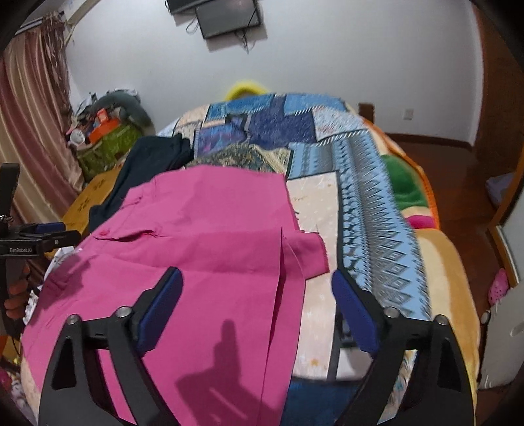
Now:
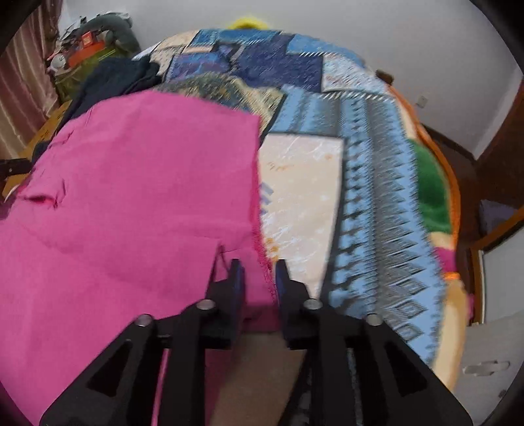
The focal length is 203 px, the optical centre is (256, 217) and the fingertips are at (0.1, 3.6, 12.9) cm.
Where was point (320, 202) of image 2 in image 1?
[328, 210]
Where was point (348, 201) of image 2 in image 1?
[345, 204]
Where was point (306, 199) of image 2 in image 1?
[319, 212]
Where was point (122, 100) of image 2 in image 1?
[181, 172]
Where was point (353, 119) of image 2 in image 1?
[341, 156]
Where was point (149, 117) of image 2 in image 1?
[209, 183]
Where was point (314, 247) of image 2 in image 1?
[328, 230]
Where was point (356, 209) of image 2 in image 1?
[350, 208]
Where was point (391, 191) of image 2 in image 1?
[372, 194]
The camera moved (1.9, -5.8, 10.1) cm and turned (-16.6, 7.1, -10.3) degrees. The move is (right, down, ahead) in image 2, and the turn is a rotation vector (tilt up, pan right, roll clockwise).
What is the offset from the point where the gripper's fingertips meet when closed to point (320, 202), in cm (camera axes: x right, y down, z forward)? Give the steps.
Same point in image 1: (328, 210)
Lens distortion: small
Corrected for the turn = (328, 210) rotated by (16.6, -7.1, 10.3) degrees = (309, 162)
Shift in y = 162 - 202 = -40 px
Pixels from centre = 162 - 217 = -55 px
Depth = (focal length * move down - pixels from centre * move ahead) / shift = (203 * (-5.8) - (-55) * 10.1) / (-40) = (-1177.4 - (-555.5)) / (-40) = -621.9 / (-40) = 15.5 cm
Right of the camera: about 5.2 cm
Down from the camera: about -1.2 cm
Offset = (right, down, depth) - fingertips = (5.2, -1.2, 15.5) - (0.1, 3.6, 12.9) = (5.1, -4.8, 2.6) cm
If I closed now, would that point be between the fingertips? no
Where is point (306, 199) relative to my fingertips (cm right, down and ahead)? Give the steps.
Same point in image 1: (319, 212)
Lens distortion: small
Corrected for the turn = (319, 212) rotated by (16.6, -7.1, 10.3) degrees = (300, 162)
Shift in y = 162 - 199 = -37 px
Pixels from centre = 162 - 217 = -55 px
Depth = (focal length * move down - pixels from centre * move ahead) / shift = (203 * (-5.8) - (-55) * 10.1) / (-37) = (-1177.4 - (-555.5)) / (-37) = -621.9 / (-37) = 16.8 cm
Right of the camera = (x - centre x) * depth / focal length = (306 - 256) * 16.8 / 203 = 4.1 cm
Down from the camera = (y - centre y) * depth / focal length = (199 - 217) * 16.8 / 203 = -1.5 cm
Offset = (right, down, depth) - fingertips = (4.1, -1.5, 16.8) - (0.1, 3.6, 12.9) = (4.0, -5.1, 3.9) cm
If I closed now, would that point be between the fingertips? no
